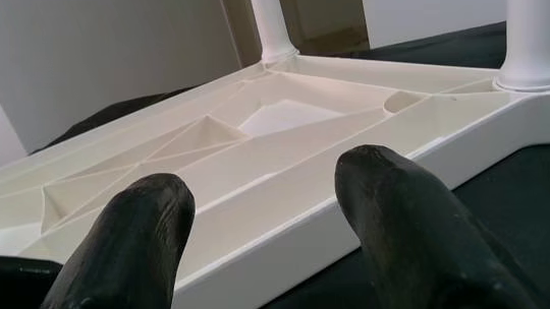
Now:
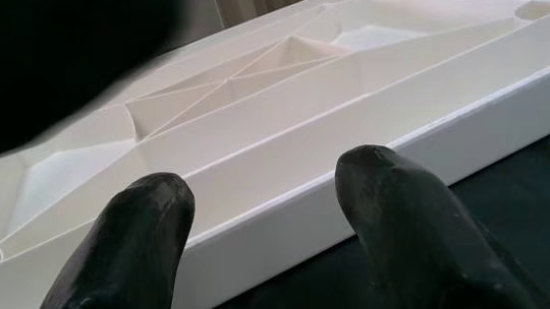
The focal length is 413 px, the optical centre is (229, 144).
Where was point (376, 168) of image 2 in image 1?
on the gripper
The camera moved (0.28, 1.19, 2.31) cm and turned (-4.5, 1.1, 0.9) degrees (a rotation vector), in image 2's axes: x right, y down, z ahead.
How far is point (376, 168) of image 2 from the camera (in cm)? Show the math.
Match in image 1: it moves with the camera, so can't triangulate
Depth ~ 8.2 cm
